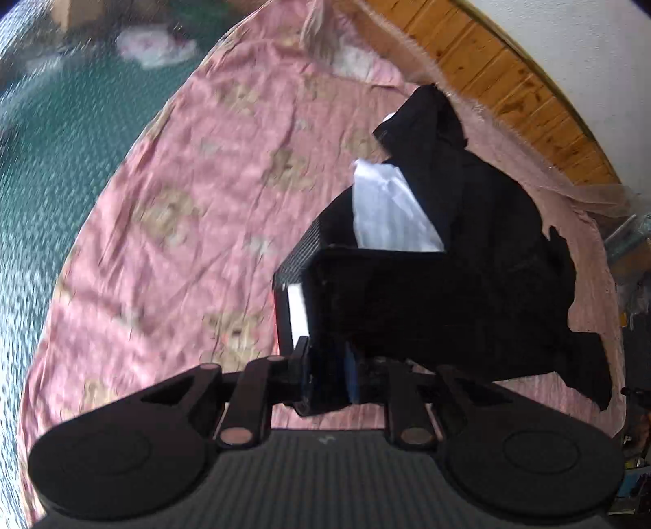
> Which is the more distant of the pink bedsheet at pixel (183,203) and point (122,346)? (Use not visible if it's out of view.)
The pink bedsheet at pixel (183,203).
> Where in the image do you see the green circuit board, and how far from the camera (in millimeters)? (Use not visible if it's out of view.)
not visible
